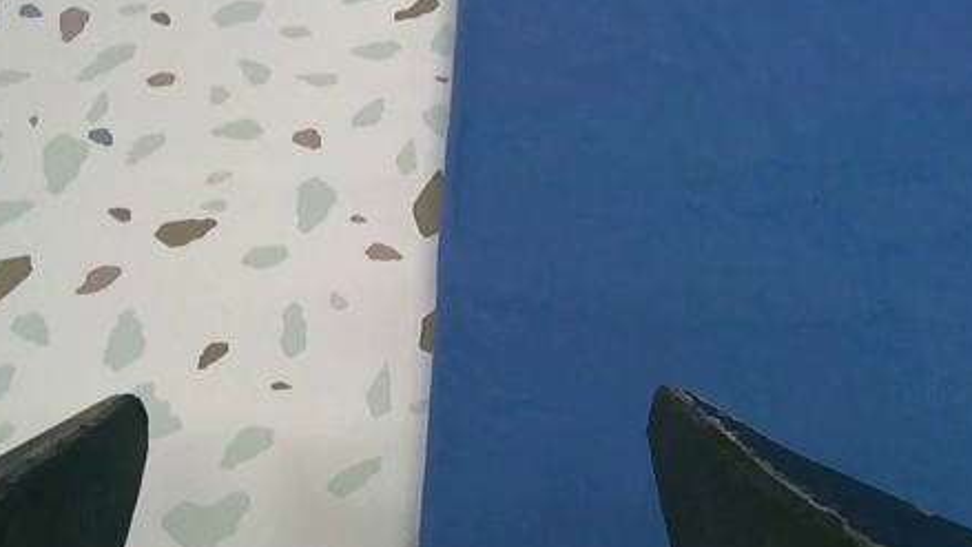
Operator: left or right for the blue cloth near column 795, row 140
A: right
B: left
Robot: A
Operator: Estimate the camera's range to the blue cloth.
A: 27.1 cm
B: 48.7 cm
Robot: A
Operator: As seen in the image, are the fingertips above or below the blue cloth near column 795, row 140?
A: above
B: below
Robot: B
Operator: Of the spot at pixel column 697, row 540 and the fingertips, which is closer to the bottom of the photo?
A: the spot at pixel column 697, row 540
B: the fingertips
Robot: A
